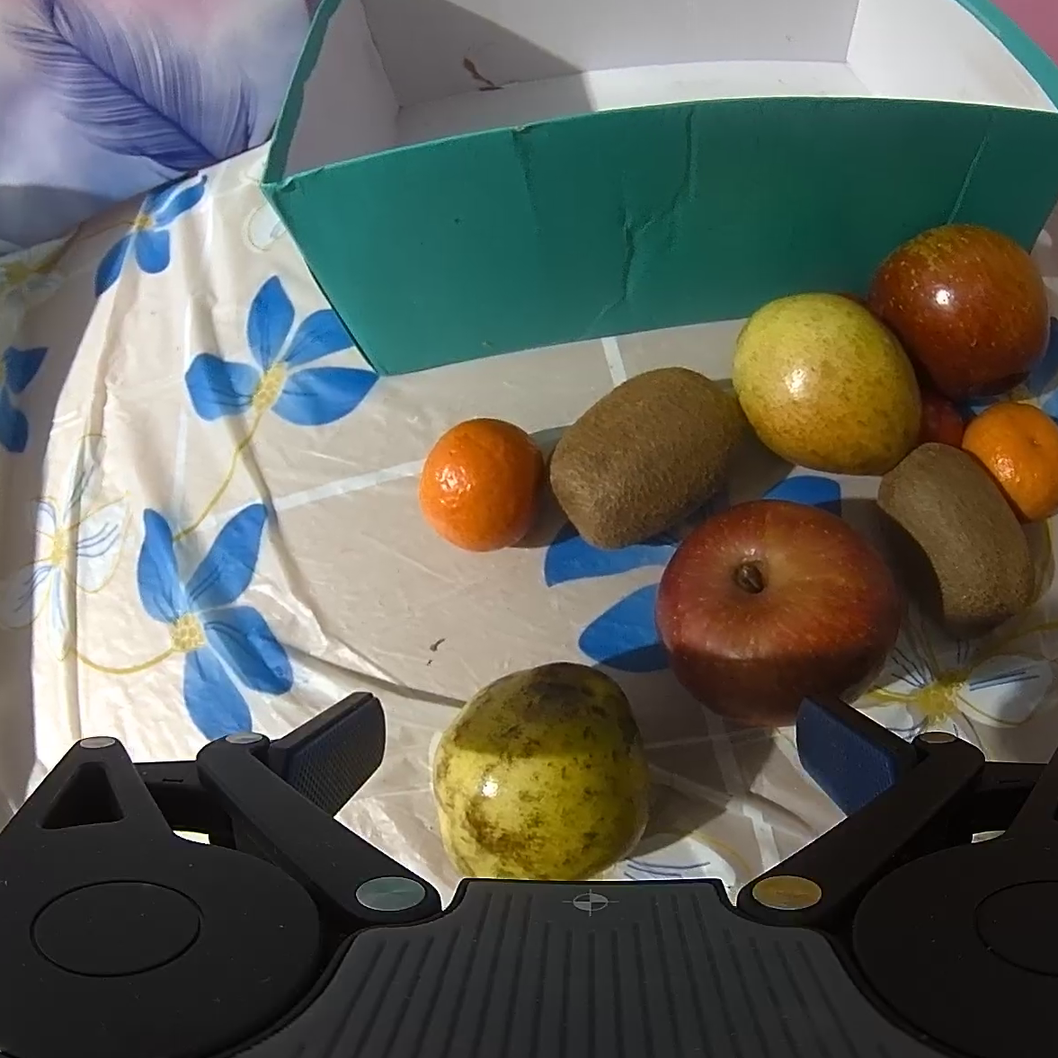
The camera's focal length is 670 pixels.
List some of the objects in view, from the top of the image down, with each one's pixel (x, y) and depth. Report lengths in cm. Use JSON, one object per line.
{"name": "red apple", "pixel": [967, 303], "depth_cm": 18.5}
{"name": "yellow green fruit", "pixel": [819, 379], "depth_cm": 19.2}
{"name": "brown kiwi", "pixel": [653, 449], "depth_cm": 20.1}
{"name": "orange tangerine", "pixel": [480, 484], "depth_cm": 19.9}
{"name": "brown kiwi", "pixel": [971, 550], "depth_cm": 18.7}
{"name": "red apple", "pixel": [766, 607], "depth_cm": 16.8}
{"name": "yellow green fruit", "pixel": [542, 773], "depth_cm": 15.3}

